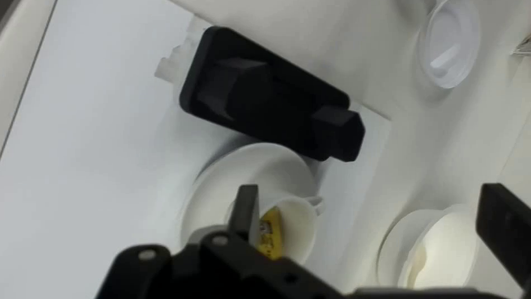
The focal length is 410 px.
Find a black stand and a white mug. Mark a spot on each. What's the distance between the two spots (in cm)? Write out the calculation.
Black stand: pixel (279, 99), depth: about 30.2 cm
White mug: pixel (302, 222), depth: about 29.4 cm
Offset across the image: about 9.1 cm
Depth offset = 30.2 - 29.4 = 0.8 cm
Straight-line distance = sqrt(offset across the image^2 + depth offset^2) = sqrt(9.1^2 + 0.8^2) = 9.1 cm
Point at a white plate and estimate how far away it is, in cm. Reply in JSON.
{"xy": [251, 166], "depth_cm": 30.4}
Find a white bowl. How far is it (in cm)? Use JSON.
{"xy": [447, 256], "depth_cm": 50.3}
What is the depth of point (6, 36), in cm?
20.3
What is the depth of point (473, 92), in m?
0.51
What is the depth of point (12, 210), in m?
0.23
